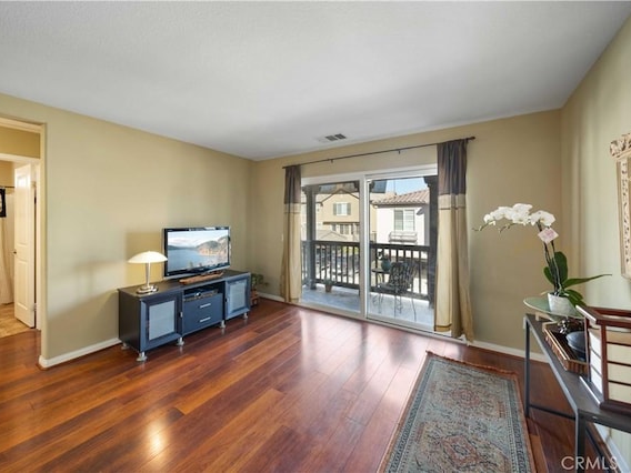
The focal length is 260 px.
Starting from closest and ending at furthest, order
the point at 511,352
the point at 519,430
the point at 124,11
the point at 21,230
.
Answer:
the point at 124,11 < the point at 519,430 < the point at 511,352 < the point at 21,230

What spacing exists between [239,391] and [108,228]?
7.42 ft

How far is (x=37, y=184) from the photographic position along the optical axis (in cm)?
327

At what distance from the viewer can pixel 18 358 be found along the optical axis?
262cm

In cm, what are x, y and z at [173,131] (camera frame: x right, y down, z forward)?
(-172, -127, 320)

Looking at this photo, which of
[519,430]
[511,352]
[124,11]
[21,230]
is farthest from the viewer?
[21,230]

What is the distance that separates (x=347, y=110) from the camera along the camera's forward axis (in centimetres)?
257

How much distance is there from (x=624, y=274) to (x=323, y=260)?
10.9 ft

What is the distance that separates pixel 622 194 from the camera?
1321mm

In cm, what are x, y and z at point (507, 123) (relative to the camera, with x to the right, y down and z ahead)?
(195, -115, 264)

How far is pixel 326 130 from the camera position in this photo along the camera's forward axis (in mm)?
3136

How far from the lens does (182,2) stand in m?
1.32

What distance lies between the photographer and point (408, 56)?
1.71 meters

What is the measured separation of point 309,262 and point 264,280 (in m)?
0.90

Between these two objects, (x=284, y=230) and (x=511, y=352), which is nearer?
(x=511, y=352)

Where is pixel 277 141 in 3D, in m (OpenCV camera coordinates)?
(-0.52, -1.30, 3.58)

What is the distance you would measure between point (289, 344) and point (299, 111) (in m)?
2.46

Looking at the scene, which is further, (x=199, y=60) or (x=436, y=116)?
(x=436, y=116)

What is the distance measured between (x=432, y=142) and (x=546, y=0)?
175 centimetres

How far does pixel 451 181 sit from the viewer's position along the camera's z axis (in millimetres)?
2814

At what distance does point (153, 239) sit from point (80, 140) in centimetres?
123

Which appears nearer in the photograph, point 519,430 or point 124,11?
point 124,11

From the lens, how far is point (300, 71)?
191 centimetres
